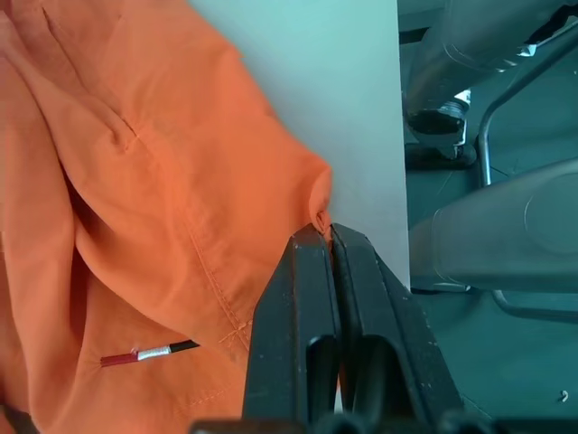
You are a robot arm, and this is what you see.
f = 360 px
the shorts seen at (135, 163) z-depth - 13.6 cm
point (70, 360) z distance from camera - 12.6 cm
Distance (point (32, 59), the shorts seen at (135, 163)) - 8.5 cm
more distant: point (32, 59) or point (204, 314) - point (32, 59)
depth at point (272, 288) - 7.1 cm
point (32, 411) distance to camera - 12.2 cm
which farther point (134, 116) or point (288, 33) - point (288, 33)
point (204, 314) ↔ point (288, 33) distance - 13.6 cm
